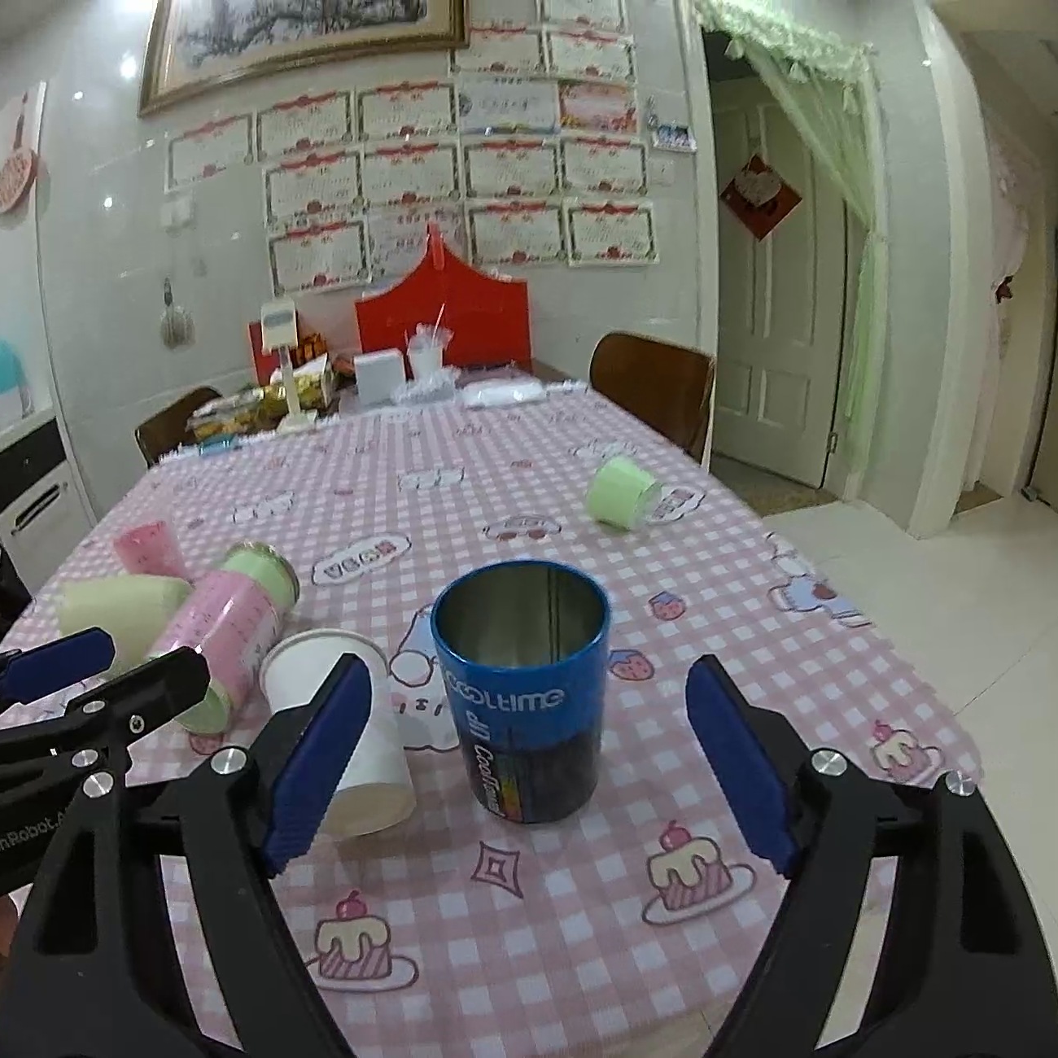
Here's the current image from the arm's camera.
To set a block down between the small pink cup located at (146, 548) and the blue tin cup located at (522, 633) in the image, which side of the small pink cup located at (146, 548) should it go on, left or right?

right

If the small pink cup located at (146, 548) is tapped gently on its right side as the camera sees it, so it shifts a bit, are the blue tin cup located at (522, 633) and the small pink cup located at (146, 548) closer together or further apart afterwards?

further apart

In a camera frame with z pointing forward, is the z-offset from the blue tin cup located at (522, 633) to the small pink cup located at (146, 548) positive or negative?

positive

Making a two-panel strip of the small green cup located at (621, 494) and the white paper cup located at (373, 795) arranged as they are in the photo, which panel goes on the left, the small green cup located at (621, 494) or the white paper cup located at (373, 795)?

the white paper cup

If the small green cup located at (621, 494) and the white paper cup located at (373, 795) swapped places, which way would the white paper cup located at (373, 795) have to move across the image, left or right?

right

